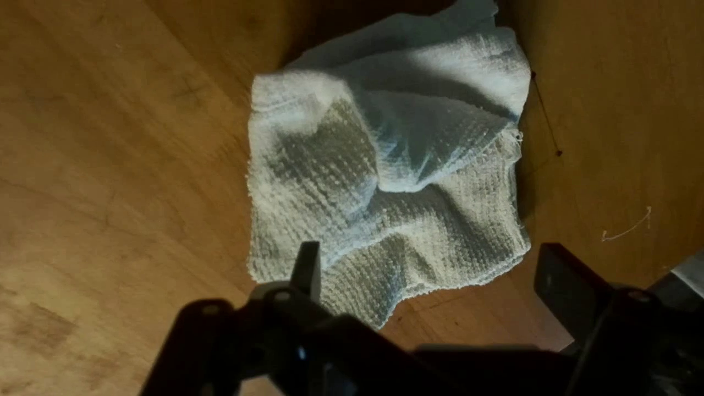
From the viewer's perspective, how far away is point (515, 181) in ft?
0.88

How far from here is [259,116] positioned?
0.17 meters

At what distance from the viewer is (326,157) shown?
7.46 inches

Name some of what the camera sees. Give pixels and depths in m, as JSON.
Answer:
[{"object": "cloth", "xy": [388, 165], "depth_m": 0.176}]

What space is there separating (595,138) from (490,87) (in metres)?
0.13

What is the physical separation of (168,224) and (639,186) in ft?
1.18

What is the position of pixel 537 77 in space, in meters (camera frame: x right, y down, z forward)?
(0.115, -0.077, 0.254)

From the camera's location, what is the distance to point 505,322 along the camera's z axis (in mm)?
367

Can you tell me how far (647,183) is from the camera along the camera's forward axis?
1.101 ft

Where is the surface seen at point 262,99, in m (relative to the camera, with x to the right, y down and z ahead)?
(-0.036, -0.040, 0.160)

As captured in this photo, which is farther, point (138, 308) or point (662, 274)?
point (662, 274)

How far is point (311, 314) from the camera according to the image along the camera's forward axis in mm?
105

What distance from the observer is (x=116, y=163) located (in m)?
0.20

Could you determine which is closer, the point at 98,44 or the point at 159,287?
the point at 98,44

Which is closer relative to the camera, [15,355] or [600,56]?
[15,355]

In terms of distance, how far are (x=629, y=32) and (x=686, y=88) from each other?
8.2 centimetres

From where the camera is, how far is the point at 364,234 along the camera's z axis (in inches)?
8.79

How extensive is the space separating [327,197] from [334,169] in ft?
0.04
